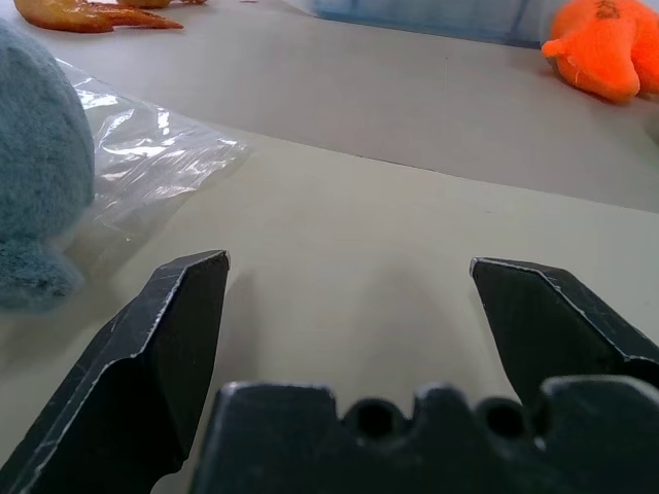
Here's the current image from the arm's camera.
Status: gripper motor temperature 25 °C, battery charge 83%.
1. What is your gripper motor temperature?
It is 25 °C.
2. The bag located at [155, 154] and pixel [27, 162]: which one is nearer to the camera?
pixel [27, 162]
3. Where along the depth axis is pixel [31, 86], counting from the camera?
about 3.6 inches
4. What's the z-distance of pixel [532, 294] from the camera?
about 3.1 inches
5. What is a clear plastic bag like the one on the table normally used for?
Packaging or storing items
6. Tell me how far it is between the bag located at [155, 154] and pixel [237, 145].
about 1.3 inches
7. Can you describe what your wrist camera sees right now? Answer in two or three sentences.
I see a pale tabletop with the dark jaws of my gripper open at the bottom of the view. On the left is a fuzzy blue-grey object beside some clear plastic, and a bright orange soft toy is at the top right. At the back there are shiny orange-brown items at the left and part of a bluish translucent container.
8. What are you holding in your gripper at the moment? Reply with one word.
Nothing
